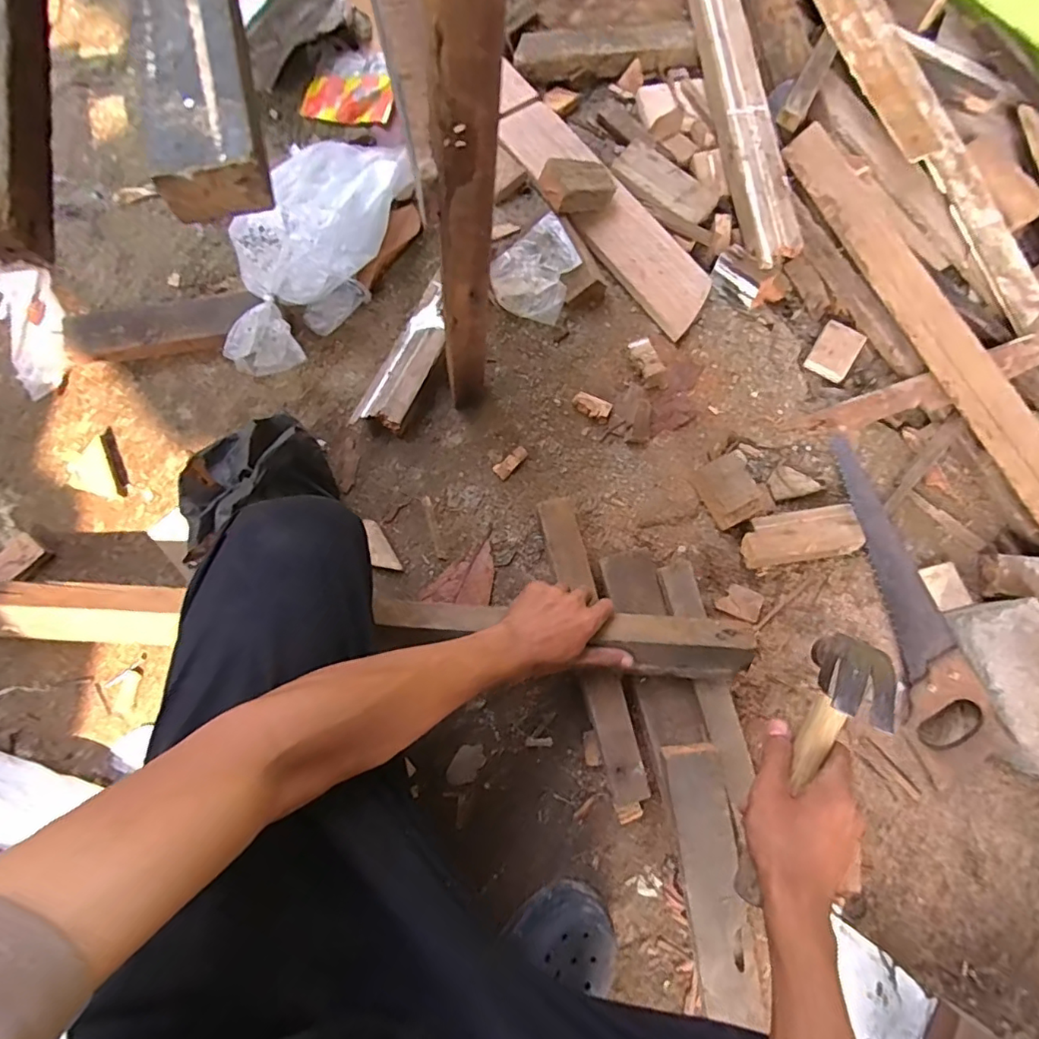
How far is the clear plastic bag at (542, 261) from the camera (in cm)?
77.7
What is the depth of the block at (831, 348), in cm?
80.0
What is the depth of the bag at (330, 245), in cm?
71.0
